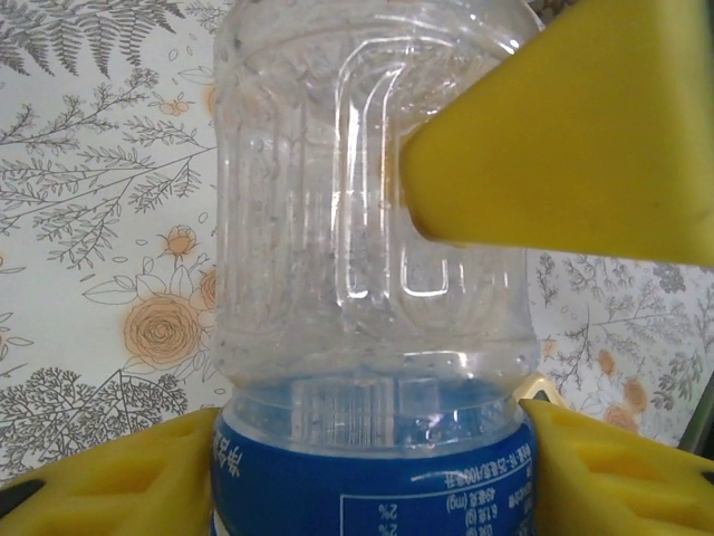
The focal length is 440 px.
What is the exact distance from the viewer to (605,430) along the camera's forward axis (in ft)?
0.251

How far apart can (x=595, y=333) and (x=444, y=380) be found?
1.233ft

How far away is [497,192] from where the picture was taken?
58 millimetres

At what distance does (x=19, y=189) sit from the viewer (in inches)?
9.34

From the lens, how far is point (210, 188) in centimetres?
28.6

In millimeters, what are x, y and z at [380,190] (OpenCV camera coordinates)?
(3, -12, 67)

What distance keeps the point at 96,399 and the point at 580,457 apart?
0.740ft

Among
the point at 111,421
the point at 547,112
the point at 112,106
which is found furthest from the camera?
the point at 112,106

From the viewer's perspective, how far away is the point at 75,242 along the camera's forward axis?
0.239 meters

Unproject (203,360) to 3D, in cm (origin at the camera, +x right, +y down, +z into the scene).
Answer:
(-8.8, 5.1, 24.4)

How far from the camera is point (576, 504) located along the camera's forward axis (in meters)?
0.069

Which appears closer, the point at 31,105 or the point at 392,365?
the point at 392,365

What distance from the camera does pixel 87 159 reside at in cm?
25.9

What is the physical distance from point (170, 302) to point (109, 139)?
0.371 ft

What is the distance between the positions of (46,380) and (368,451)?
21.6 cm

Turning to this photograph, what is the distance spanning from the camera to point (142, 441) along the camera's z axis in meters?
0.076

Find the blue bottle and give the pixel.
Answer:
(368,279)

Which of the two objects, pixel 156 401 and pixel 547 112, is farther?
pixel 156 401
